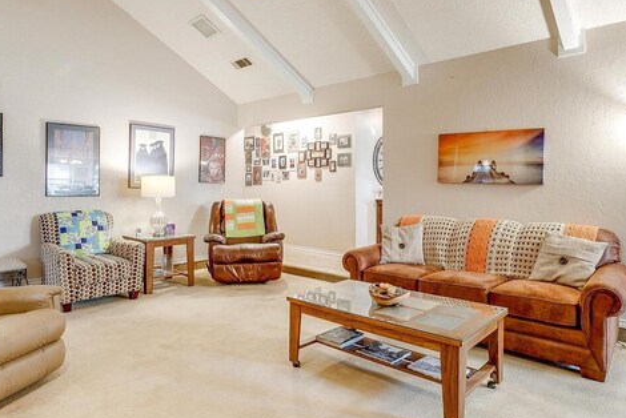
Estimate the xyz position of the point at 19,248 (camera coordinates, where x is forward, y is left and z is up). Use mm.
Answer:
(4570, 3216, -424)

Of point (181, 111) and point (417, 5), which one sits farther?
point (181, 111)

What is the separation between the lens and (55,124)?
15.5 feet

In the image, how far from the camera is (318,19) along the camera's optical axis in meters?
4.44

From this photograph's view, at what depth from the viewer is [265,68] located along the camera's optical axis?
5.65 m

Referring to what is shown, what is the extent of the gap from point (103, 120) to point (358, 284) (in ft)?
12.6

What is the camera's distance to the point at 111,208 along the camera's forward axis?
5290mm

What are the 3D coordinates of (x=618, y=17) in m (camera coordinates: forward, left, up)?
(3.39, -2.48, 1.56)

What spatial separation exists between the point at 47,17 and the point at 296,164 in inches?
147

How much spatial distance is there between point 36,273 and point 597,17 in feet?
19.9

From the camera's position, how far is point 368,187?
6.30m

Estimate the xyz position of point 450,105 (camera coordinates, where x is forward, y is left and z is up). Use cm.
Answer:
(445, -147, 110)

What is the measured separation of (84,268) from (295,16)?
3418mm

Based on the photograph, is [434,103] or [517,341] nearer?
[517,341]

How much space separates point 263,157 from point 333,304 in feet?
14.8

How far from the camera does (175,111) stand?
590cm

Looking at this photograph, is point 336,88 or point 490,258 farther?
point 336,88

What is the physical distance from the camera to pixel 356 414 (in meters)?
2.34

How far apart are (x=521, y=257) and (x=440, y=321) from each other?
165 cm

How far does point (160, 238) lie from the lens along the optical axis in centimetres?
497

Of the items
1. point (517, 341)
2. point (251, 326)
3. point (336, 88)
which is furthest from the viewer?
point (336, 88)

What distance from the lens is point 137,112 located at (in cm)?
547

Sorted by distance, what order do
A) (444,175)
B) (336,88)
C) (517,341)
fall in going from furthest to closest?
(336,88) → (444,175) → (517,341)
